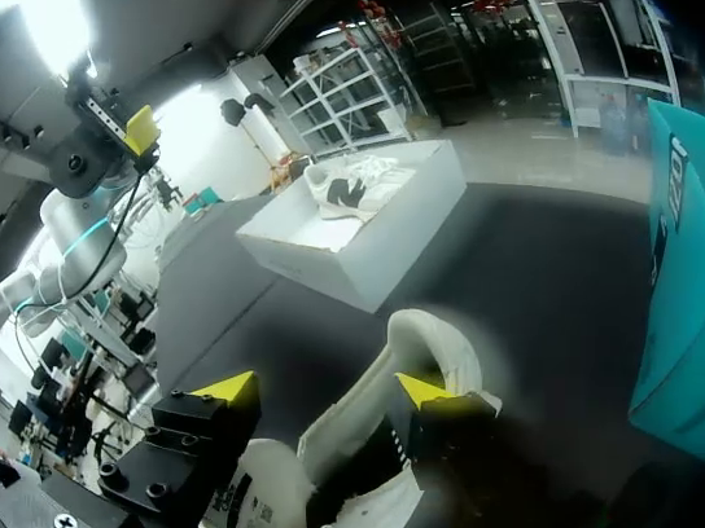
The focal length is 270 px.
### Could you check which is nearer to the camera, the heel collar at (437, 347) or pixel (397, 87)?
heel collar at (437, 347)

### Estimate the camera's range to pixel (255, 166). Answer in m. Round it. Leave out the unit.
4.3

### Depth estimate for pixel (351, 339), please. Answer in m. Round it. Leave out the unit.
0.3

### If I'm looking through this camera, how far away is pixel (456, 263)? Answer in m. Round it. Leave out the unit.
0.3

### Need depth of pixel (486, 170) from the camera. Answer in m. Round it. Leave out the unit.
1.9

